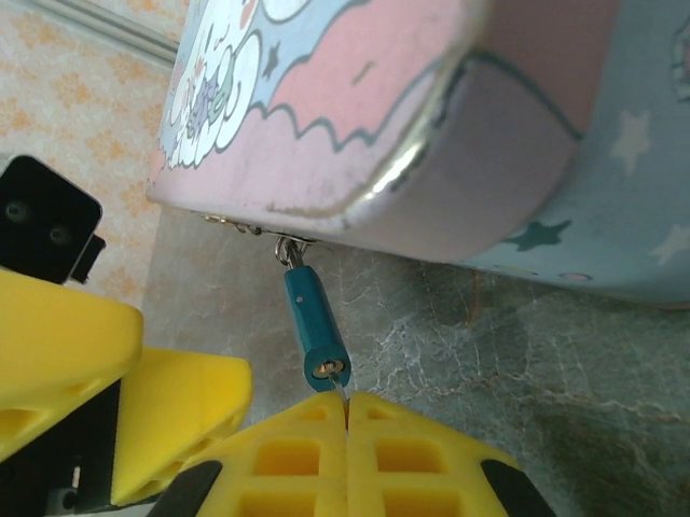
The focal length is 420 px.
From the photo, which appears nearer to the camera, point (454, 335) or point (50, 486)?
point (454, 335)

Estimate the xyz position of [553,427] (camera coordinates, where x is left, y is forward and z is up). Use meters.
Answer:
(-0.044, 0.090, -0.037)

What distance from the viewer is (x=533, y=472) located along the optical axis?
0.092m

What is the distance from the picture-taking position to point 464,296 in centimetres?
11.8

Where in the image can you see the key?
(339, 386)

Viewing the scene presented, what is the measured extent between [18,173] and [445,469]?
0.592ft

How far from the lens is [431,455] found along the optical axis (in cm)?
7.1

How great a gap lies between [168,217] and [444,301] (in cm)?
54.2

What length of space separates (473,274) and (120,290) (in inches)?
26.28

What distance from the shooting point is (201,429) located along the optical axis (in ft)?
0.467

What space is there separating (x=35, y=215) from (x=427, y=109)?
0.183 metres

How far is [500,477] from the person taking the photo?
60mm

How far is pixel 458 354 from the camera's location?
11.6cm

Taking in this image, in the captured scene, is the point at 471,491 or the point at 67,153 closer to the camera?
the point at 471,491

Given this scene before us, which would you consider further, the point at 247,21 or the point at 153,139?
the point at 153,139

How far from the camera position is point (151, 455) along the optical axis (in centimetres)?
14.3

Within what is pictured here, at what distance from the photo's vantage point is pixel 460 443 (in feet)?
0.227

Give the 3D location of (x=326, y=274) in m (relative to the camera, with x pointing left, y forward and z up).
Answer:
(0.010, 0.186, -0.008)
